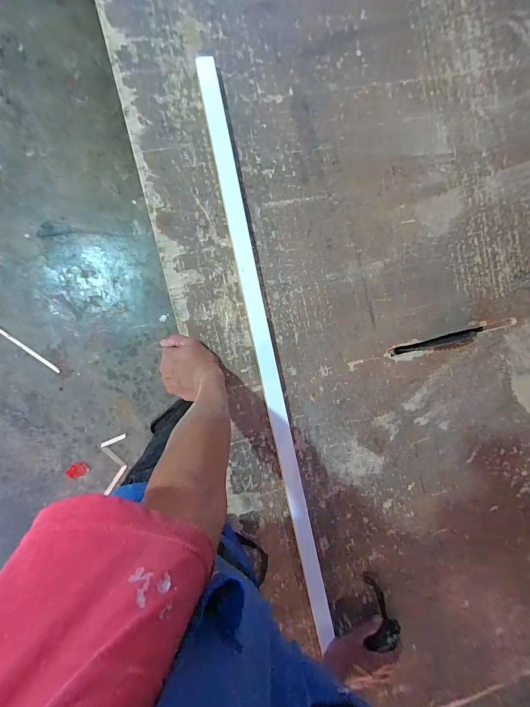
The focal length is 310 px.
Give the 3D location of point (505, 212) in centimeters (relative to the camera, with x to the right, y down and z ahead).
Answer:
(48.7, -28.5, 63.6)

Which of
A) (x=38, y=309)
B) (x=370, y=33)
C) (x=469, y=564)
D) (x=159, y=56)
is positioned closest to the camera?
(x=159, y=56)

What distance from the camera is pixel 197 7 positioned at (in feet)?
1.72

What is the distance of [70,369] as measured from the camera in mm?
1235

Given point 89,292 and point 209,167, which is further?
point 89,292

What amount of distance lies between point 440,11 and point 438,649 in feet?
4.11

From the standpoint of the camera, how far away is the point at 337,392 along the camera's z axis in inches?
23.58

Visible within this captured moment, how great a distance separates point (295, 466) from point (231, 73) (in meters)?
0.69

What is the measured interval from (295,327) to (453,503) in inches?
19.46

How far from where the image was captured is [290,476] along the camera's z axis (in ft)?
1.87

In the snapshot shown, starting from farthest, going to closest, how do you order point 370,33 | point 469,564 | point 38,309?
point 38,309
point 469,564
point 370,33

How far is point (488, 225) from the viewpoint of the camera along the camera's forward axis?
0.64 metres

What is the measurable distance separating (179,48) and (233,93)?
0.353 feet

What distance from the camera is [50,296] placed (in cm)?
120.7

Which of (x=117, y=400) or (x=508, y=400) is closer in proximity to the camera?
(x=508, y=400)

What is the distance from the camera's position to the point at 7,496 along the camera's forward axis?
123.1cm

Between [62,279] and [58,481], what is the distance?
784mm

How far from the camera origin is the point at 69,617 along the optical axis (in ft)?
0.49

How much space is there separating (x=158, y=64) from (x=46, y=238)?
943 millimetres

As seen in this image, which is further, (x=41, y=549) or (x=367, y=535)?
(x=367, y=535)

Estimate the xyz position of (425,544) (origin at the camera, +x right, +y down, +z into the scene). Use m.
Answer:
(0.328, 0.391, 0.643)

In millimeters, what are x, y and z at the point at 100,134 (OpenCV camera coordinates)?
(-632, -841, 1207)

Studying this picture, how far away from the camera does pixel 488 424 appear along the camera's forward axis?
0.66 m
